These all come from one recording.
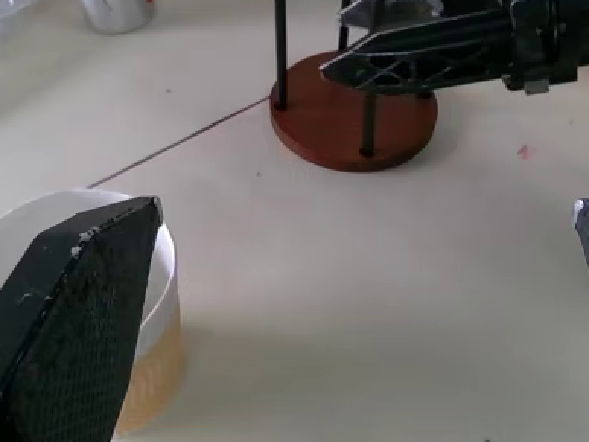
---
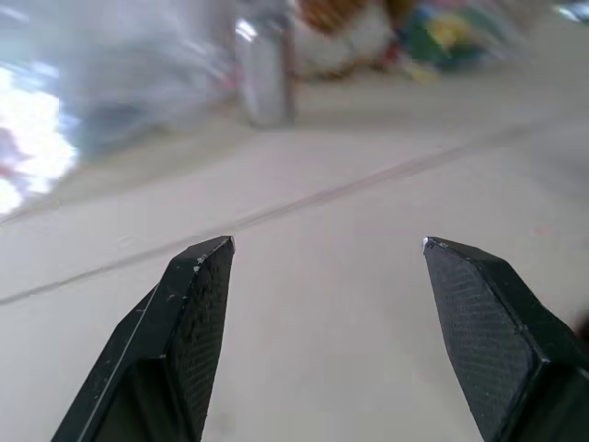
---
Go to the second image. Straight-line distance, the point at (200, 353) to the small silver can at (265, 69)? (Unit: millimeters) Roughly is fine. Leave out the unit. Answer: 280
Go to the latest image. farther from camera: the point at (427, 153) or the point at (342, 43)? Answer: point at (342, 43)
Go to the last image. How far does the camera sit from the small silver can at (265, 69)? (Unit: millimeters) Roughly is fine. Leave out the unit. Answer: 306
